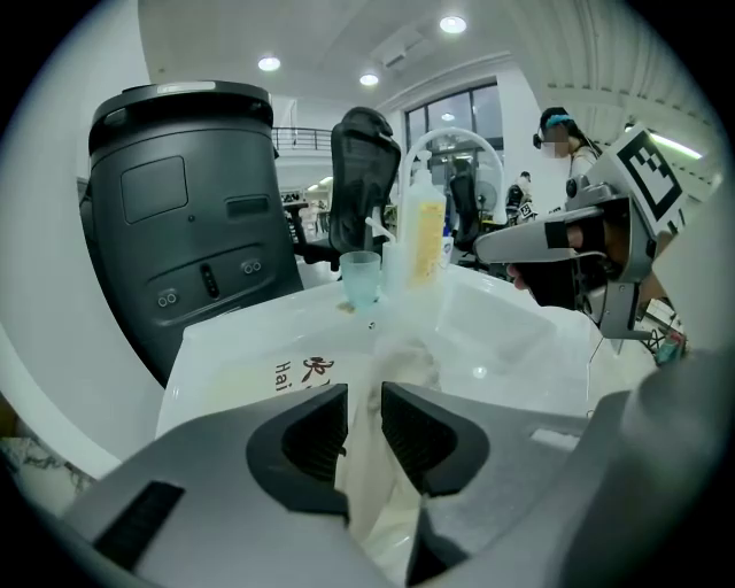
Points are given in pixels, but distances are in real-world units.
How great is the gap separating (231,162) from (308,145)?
244.84 inches

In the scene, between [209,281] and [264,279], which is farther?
[264,279]

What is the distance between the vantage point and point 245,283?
41.7cm

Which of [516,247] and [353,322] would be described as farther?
[353,322]

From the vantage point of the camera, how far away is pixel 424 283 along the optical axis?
1.359ft

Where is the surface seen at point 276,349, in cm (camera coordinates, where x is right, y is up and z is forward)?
(-14.1, -8.4, 24.5)

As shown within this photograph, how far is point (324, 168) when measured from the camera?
15.942 ft

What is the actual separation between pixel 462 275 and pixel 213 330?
60.4 cm

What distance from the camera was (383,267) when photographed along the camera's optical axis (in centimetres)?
37.9

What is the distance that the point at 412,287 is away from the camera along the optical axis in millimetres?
405

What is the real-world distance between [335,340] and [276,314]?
0.130 meters

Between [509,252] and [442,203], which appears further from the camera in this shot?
[442,203]

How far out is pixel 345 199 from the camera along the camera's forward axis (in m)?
0.754

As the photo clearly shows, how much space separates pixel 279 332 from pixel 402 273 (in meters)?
0.274

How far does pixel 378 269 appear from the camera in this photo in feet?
1.090

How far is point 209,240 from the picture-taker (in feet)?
1.046

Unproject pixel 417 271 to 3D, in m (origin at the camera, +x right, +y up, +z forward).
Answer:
(0.117, 0.056, 0.390)

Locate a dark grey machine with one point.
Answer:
[185, 229]
